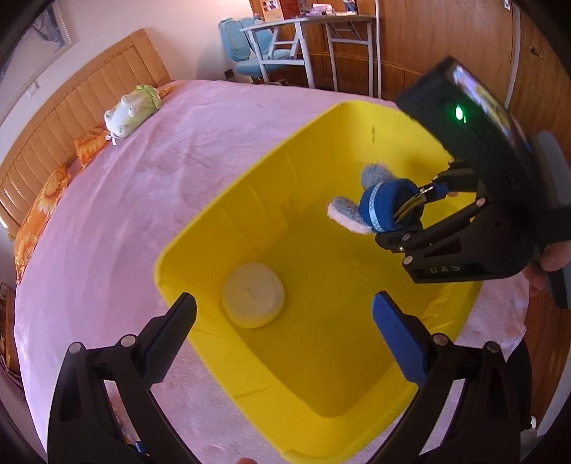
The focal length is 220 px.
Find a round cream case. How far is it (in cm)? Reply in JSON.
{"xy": [253, 294], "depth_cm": 24.3}
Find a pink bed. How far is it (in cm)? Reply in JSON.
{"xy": [143, 196], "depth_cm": 44.0}
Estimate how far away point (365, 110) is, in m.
0.257
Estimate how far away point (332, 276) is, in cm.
25.4
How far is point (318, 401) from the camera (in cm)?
18.0
